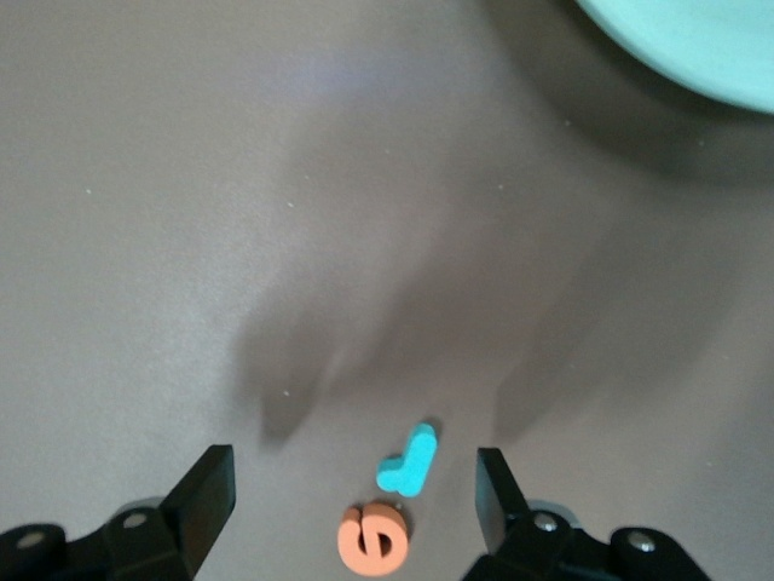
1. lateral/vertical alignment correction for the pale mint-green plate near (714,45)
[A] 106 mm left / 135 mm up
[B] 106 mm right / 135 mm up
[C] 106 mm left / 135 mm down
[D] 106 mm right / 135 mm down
B
